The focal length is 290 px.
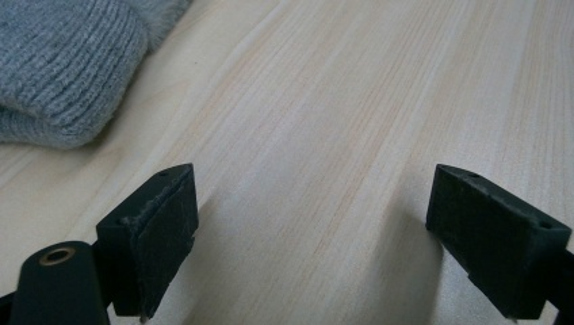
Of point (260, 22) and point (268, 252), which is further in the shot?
point (260, 22)

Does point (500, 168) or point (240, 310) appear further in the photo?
point (500, 168)

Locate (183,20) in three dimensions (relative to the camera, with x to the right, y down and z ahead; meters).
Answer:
(-0.055, -0.075, 0.155)

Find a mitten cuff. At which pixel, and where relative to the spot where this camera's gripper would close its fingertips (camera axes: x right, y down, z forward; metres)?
[60,75], offset (-0.084, -0.036, -0.017)

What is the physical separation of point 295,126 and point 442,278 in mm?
76

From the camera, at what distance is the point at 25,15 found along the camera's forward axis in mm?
97

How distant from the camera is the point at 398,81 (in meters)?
0.135

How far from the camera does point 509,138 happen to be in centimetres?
12.1

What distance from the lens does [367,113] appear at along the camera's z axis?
0.127 meters

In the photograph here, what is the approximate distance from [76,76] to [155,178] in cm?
5.3

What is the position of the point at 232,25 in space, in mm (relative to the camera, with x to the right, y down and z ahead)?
(-29, -72, 153)

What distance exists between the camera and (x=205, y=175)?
0.113 meters

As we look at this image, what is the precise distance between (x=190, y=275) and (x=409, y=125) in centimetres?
10.3

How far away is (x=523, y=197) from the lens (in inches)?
4.32

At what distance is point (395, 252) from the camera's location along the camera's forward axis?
100 mm

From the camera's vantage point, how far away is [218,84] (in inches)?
5.27

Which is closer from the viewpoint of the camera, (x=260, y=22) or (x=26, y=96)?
(x=26, y=96)

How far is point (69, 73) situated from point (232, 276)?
0.087 m
